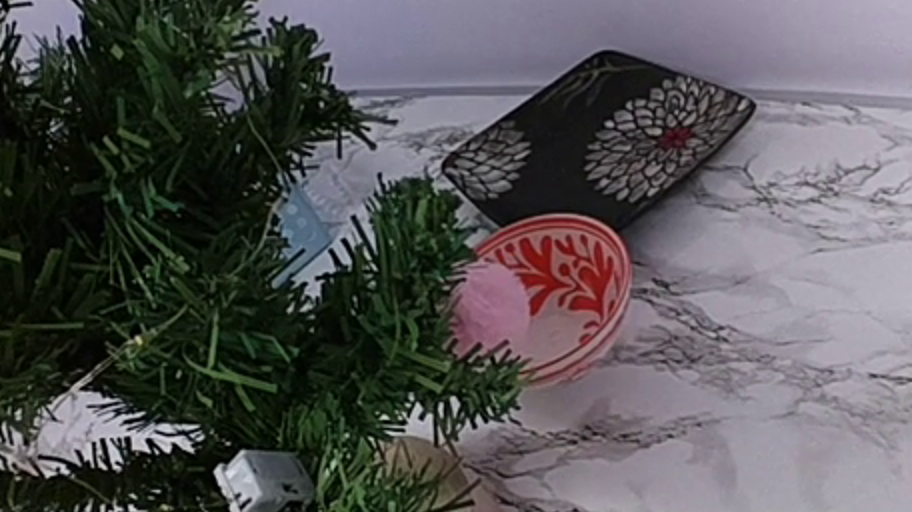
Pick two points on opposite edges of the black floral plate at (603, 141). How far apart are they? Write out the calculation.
Physical size ~ 19.4 cm
Opposite edges: (495, 219), (697, 78)
Apparent size = sqrt((697 - 495)**2 + (219 - 78)**2) = 246 px
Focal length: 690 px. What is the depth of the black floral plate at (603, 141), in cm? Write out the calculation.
Distance from the camera = focal length * physical size / apparent size = 690 * 19.4 / 246 = 54.4 cm
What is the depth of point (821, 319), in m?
0.344
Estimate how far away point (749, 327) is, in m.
0.362
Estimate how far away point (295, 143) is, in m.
0.195
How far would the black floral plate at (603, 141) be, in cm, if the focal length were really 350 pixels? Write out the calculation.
Distance from the camera = focal length * physical size / apparent size = 350 * 19.4 / 246 = 27.6 cm
